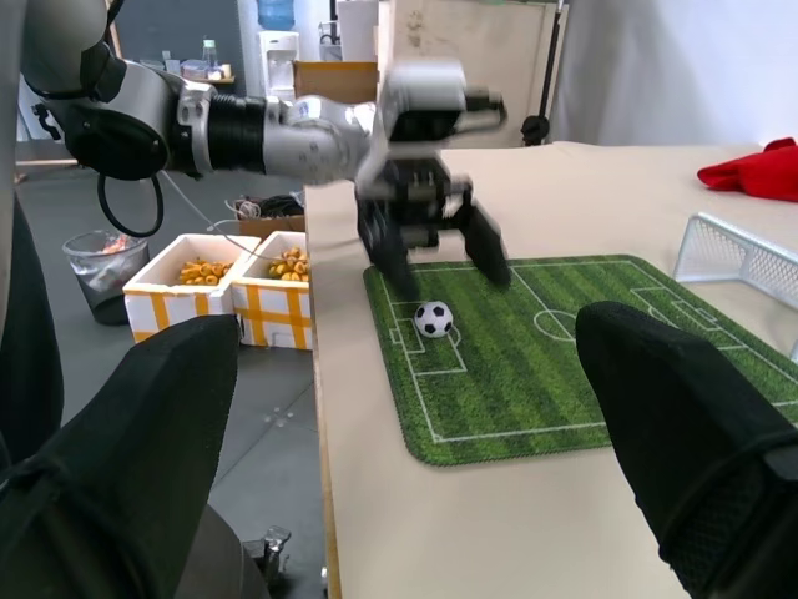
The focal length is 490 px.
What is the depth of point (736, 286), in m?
0.38
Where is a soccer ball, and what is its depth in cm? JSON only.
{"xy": [433, 318], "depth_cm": 28.8}
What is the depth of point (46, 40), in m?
0.28
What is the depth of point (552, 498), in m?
0.20
